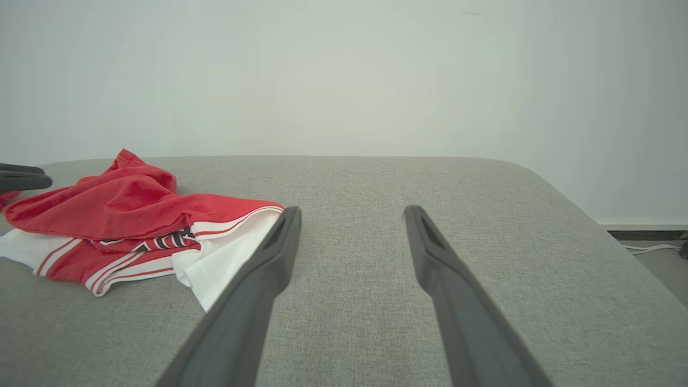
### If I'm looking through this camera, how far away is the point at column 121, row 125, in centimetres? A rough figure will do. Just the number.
62

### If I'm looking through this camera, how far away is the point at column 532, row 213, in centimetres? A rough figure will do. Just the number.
32

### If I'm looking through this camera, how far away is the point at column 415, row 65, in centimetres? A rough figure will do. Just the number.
52

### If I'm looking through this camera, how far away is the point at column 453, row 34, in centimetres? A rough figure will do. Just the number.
49

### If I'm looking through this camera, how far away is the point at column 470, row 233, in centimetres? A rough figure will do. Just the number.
28

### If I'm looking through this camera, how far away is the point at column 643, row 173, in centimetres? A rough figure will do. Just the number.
62

